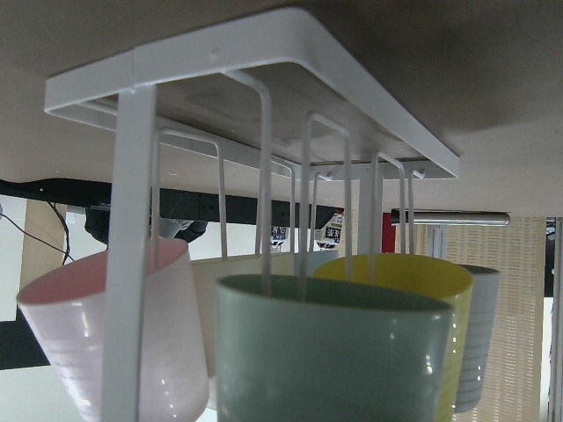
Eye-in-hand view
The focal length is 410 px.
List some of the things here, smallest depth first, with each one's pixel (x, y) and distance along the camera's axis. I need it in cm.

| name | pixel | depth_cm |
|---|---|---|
| beige plastic cup | [348, 352] | 10.2 |
| beige plastic cup | [63, 308] | 15.5 |
| white metal cup rack | [117, 93] | 18.0 |
| yellow plastic cup | [447, 281] | 19.8 |
| beige plastic cup | [207, 272] | 21.7 |

